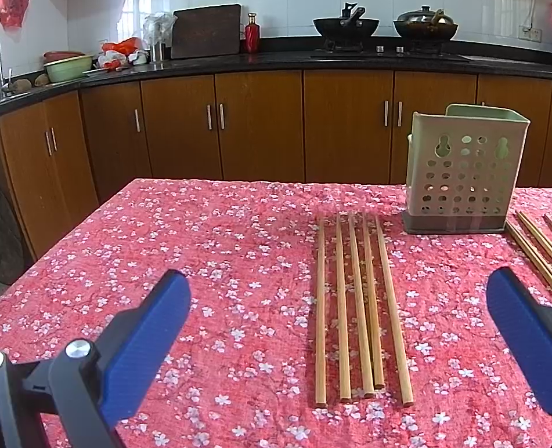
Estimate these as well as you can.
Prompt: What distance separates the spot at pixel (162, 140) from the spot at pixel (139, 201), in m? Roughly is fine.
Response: That's roughly 1.19 m.

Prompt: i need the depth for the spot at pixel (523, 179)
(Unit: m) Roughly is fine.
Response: It's roughly 1.44 m from the lens.

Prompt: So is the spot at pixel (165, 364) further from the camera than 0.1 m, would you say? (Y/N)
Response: Y

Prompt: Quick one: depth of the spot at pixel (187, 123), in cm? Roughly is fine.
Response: Its depth is about 155 cm.

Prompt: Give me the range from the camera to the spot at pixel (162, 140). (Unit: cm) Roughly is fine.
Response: Estimated at 160 cm.

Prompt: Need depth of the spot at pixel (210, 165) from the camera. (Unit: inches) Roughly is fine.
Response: It's about 64 in away.

